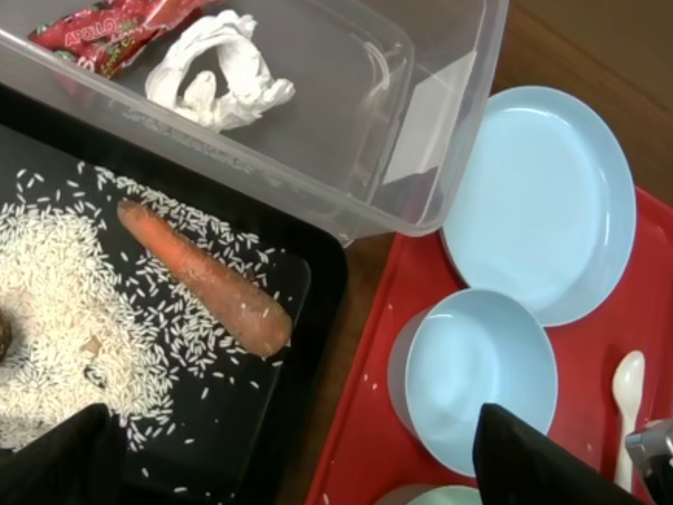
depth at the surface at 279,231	32.3 cm
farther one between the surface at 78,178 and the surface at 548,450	the surface at 78,178
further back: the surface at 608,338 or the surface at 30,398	the surface at 608,338
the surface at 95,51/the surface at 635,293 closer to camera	the surface at 95,51
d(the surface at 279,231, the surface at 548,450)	26.0 cm
